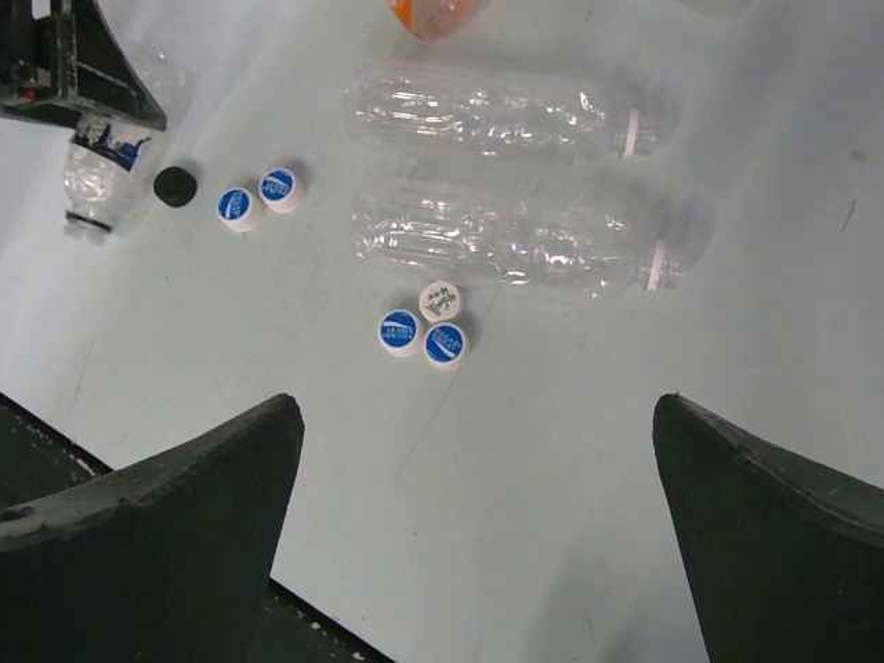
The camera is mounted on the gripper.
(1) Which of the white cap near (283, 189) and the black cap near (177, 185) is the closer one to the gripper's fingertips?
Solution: the white cap
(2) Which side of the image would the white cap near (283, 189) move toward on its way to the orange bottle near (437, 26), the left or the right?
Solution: right
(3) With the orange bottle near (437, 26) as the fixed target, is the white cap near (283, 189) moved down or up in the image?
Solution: up
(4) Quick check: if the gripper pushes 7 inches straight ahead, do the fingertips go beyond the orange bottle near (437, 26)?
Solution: no
